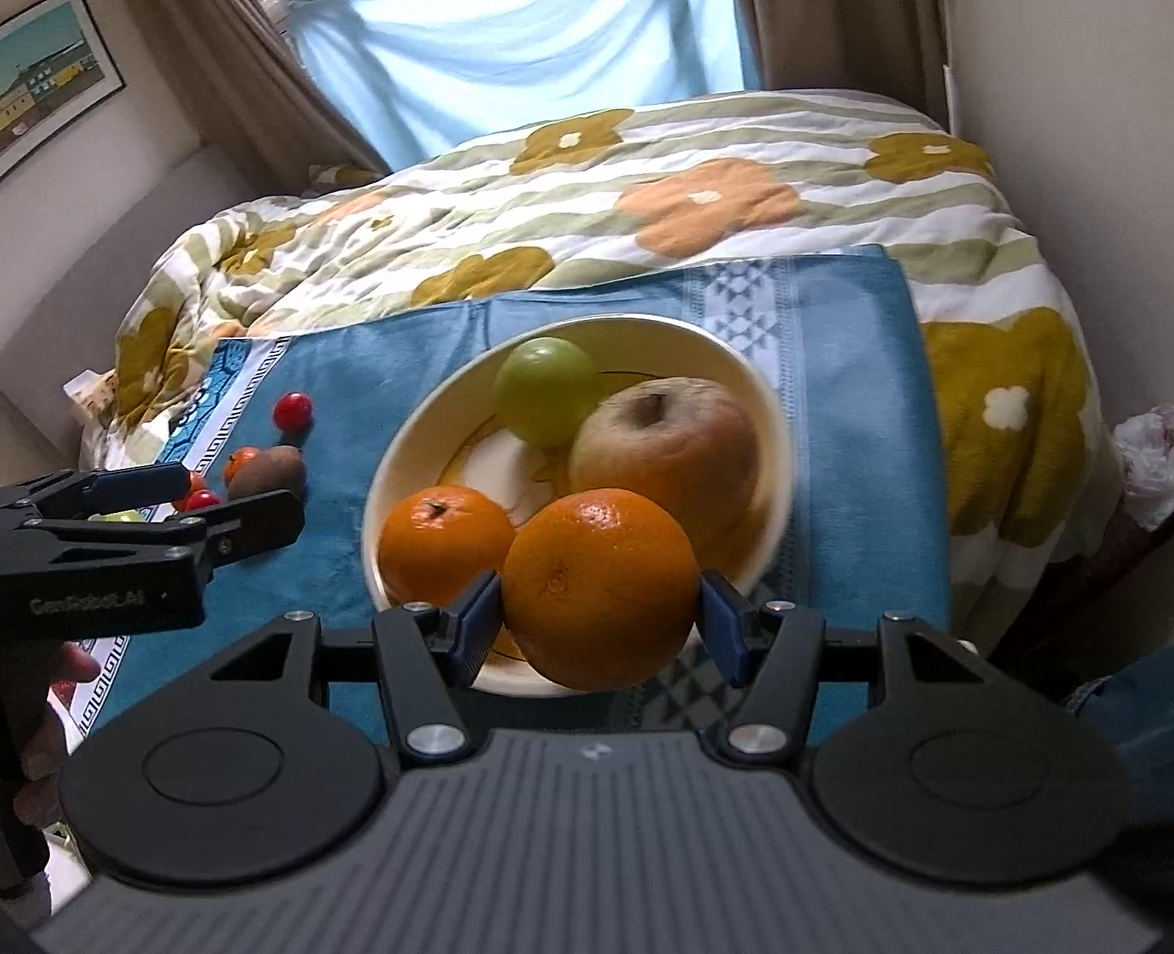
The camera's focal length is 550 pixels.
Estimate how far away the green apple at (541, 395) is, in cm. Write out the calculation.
Physical span ≈ 5.3 cm
Edge pixels: (515, 434), (577, 345)
Apparent span = √((577 - 515)² + (434 - 345)²) = 108 px
Depth = focal length × physical span / apparent span = 550 × 5.3 / 108 = 27.0 cm
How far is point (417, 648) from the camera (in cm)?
8.0
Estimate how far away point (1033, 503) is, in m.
0.38
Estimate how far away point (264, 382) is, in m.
0.45
